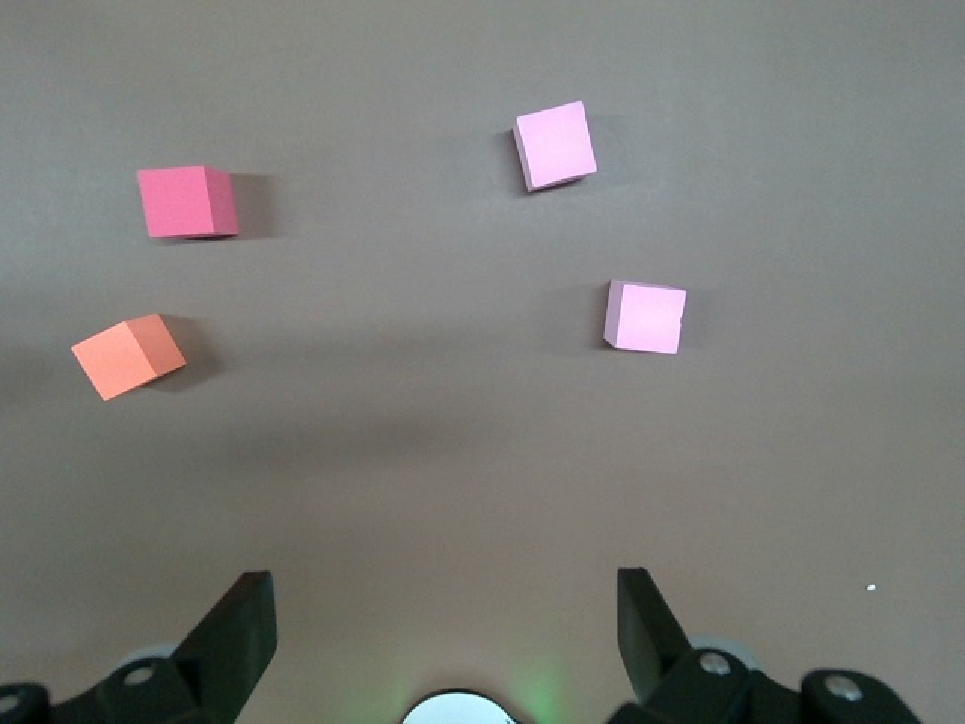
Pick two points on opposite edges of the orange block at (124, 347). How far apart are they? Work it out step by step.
Actual span ≈ 5.7 cm
Opposite edges: (115, 326), (141, 383)
Span in pixels = sqrt((141 - 115)^2 + (383 - 326)^2) = 63 px
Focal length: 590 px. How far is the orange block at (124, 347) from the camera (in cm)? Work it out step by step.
Depth = focal length * actual span / span in pixels = 590 * 5.7 / 63 = 53.4 cm
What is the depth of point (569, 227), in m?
0.590
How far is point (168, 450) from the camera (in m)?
0.634
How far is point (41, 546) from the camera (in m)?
0.656
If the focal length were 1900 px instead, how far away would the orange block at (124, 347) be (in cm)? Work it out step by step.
Depth = focal length * actual span / span in pixels = 1900 * 5.7 / 63 = 171.9 cm
